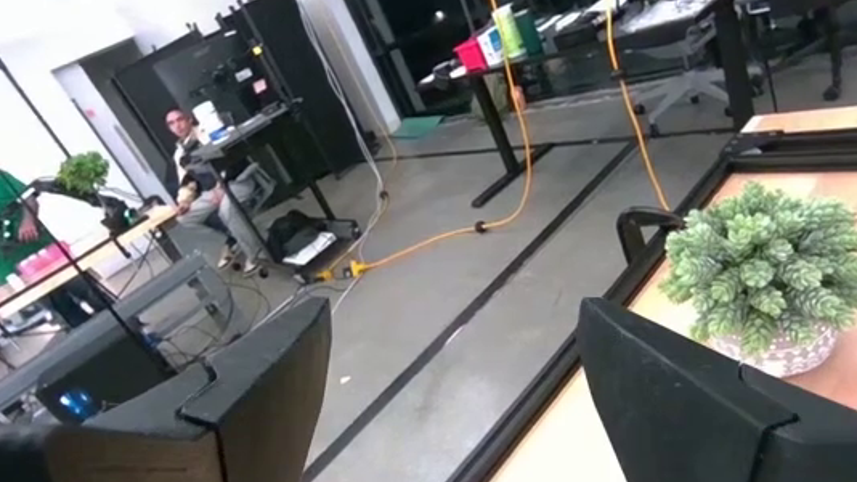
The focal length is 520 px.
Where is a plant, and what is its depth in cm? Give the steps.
Position in the image: (774, 273)
Edges: (744, 192), (797, 342)
Apparent span = sqrt((797 - 744)^2 + (342 - 192)^2) = 159 px
Physical span ≈ 12.7 cm
Depth = focal length * physical span / apparent span = 520 * 12.7 / 159 = 41.5 cm
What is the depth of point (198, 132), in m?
3.654
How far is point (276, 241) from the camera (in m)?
3.839
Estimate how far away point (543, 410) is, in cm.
51.0
